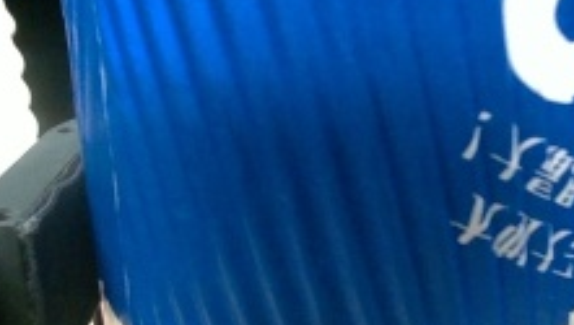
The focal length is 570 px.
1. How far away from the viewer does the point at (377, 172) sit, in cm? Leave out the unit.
5.0
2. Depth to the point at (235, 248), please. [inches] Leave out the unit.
2.1
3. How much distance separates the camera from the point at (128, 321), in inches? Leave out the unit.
2.6
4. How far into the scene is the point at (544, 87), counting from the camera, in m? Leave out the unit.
0.051
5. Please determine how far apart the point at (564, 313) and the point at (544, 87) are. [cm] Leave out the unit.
2.8
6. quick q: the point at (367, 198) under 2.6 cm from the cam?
nope
